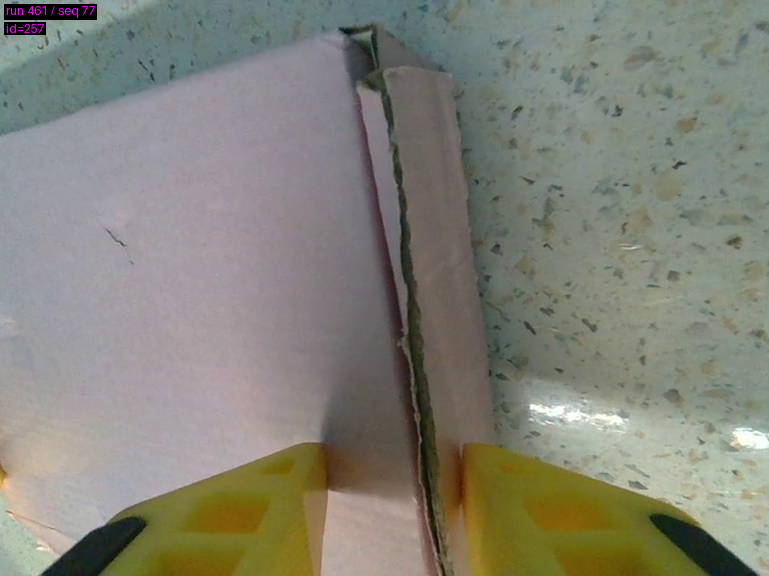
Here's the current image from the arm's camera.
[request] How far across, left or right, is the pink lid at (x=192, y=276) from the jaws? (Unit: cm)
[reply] left: 4.1
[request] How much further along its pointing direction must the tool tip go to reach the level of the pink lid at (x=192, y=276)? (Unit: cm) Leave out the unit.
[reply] 1.9
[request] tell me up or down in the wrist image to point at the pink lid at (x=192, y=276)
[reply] up
